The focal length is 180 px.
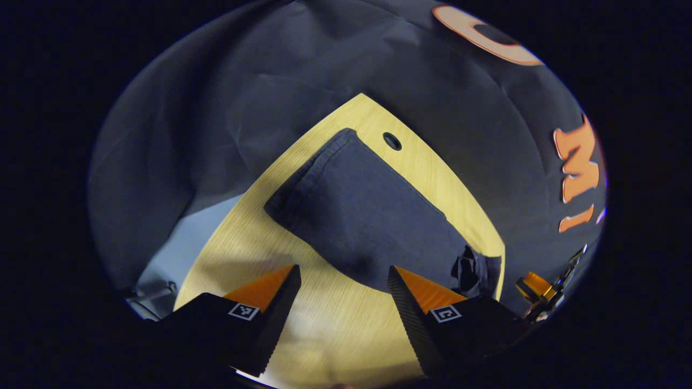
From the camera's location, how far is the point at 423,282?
0.10 meters

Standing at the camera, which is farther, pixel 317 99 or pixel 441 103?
pixel 317 99

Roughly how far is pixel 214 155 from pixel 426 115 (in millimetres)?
643

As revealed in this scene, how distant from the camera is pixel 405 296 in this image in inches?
3.68

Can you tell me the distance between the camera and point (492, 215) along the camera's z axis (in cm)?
46.2

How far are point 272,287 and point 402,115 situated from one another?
0.42 metres

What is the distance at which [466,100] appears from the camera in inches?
8.86

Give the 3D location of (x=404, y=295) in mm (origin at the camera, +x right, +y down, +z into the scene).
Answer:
(40, 78, 95)

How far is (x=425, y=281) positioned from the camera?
106mm

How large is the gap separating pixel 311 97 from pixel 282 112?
10.7cm

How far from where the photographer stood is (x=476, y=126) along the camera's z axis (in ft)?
0.85

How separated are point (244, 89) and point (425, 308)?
56.2cm

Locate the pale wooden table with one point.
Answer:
(334, 330)

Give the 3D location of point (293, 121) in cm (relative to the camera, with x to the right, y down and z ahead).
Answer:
(-15.9, -25.4, 46.7)

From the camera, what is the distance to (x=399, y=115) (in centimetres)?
35.0

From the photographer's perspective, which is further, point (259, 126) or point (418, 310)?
point (259, 126)

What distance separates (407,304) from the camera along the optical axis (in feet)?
0.28

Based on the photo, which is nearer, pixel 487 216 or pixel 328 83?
pixel 328 83
